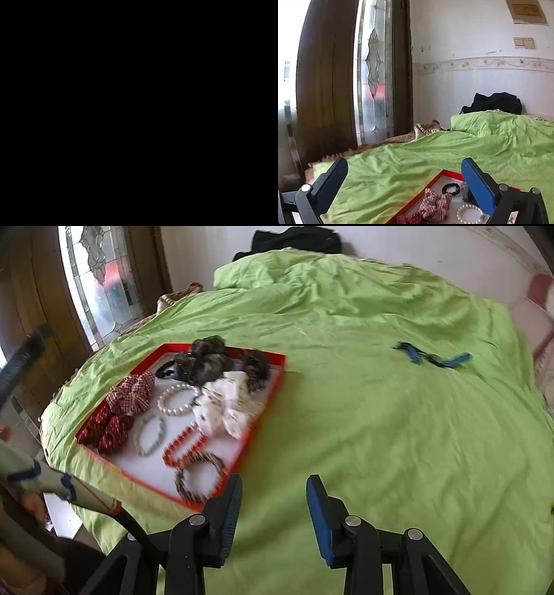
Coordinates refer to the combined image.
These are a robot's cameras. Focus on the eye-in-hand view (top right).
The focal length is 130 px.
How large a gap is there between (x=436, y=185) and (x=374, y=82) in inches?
34.88

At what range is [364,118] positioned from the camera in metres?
0.974

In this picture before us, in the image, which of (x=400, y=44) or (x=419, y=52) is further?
(x=419, y=52)

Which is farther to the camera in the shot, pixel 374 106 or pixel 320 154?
pixel 374 106

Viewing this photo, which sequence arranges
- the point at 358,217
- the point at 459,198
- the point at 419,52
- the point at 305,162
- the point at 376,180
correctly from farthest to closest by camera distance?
1. the point at 419,52
2. the point at 305,162
3. the point at 376,180
4. the point at 459,198
5. the point at 358,217

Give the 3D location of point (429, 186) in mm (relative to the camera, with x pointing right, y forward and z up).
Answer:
(37, 311, -191)

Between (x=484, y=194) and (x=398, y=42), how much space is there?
129.6 cm

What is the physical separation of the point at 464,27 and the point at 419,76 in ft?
2.173

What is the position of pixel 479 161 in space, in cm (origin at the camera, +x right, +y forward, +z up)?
(25.7, 46.5, -19.2)

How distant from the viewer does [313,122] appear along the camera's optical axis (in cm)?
66.8

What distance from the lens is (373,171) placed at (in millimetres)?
381

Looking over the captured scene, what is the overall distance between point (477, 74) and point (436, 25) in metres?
0.629

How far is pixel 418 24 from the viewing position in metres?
1.223

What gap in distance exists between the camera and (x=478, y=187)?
2.94 inches

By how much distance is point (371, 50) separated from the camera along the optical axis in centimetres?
95.2

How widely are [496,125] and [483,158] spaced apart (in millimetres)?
237

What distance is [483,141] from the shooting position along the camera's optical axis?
1.818ft

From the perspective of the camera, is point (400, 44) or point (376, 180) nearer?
point (376, 180)

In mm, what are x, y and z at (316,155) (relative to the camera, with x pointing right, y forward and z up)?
(-656, 682, -286)

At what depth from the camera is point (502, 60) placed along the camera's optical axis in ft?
2.572

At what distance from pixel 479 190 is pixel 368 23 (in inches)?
47.80

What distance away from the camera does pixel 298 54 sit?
53.6 centimetres

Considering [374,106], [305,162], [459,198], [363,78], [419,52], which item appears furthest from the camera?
[419,52]
